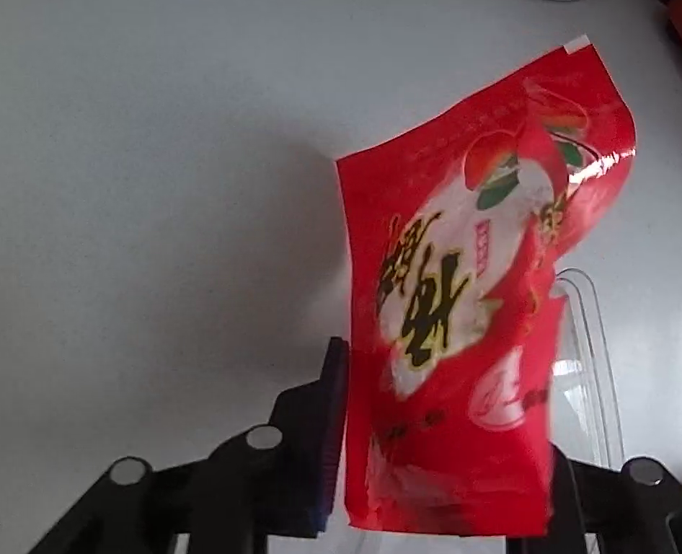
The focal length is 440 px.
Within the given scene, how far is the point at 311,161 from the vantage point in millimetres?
149

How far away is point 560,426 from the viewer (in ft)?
0.441

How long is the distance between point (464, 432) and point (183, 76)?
6.20 inches

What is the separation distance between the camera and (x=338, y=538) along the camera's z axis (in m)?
0.120

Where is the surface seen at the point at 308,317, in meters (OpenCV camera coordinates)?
(-0.010, 0.013, 0.136)

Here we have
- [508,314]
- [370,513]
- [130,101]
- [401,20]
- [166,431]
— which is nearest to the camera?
[508,314]

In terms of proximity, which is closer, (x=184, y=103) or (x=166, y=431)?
(x=166, y=431)

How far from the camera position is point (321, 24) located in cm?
16.4

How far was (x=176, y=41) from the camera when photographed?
15.6 cm

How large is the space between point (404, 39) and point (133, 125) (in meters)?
0.115

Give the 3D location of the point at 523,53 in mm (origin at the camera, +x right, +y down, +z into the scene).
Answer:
(83, -103, 173)

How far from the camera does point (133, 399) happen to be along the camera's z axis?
12.5 centimetres

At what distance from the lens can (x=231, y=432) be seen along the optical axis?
12.6 centimetres

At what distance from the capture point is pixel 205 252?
0.452ft

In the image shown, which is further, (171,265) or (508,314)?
(171,265)

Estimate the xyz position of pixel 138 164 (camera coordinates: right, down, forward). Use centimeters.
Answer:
(-7.3, -3.9, 14.2)

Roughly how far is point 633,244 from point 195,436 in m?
0.179

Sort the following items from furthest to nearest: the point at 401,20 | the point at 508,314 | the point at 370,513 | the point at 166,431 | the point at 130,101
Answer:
the point at 401,20
the point at 130,101
the point at 166,431
the point at 370,513
the point at 508,314

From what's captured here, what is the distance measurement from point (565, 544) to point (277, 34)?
18.7 cm

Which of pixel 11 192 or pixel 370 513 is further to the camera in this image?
pixel 11 192

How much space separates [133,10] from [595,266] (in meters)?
0.227

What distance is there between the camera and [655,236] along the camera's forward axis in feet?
0.516

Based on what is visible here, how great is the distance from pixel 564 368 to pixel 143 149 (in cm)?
16.9
